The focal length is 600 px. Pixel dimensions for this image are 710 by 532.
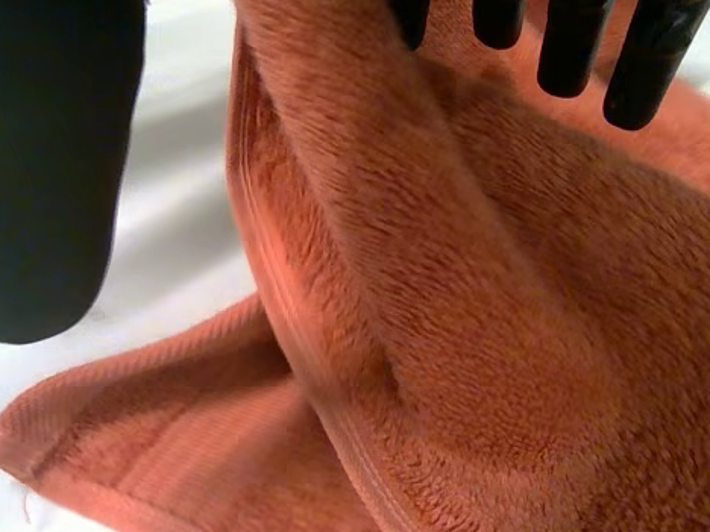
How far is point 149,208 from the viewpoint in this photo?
0.280 metres

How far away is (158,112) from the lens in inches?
14.41

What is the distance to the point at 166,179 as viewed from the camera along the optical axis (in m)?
0.299

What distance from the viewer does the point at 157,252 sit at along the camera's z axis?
25.2 centimetres

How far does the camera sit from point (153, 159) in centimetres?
31.8

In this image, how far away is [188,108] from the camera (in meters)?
0.370

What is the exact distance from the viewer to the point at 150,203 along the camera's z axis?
0.930 feet

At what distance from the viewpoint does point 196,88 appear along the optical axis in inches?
15.54

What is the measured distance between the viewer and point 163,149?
0.327 metres
